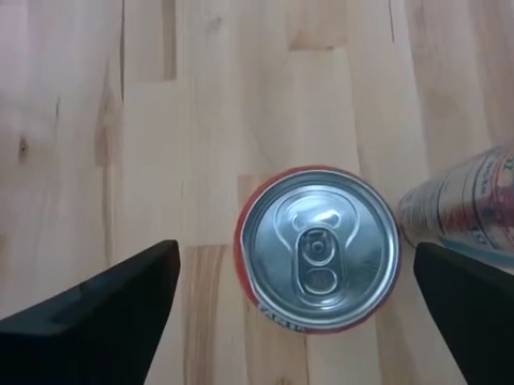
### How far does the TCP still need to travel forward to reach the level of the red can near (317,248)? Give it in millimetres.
8

